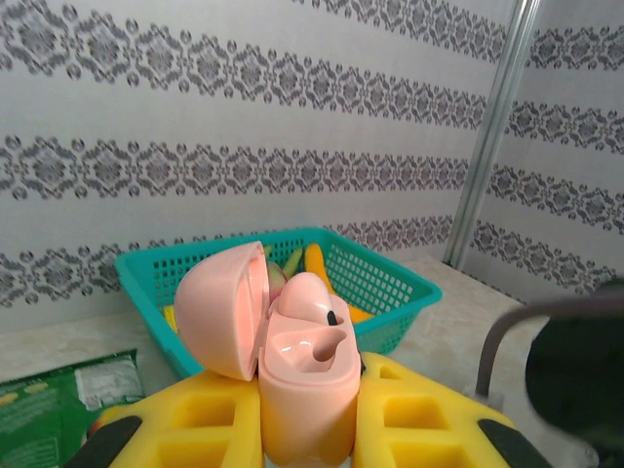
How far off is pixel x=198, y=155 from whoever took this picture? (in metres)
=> Approximately 0.521 m
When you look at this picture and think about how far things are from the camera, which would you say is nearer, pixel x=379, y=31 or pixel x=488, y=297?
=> Pixel x=379, y=31
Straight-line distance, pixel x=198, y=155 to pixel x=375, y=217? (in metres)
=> Approximately 0.384 m
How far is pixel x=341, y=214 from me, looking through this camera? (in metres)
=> Approximately 0.709 m
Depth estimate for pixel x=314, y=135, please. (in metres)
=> Approximately 0.614 m
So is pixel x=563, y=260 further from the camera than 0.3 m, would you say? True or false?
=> True
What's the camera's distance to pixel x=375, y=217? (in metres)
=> Approximately 0.766 m
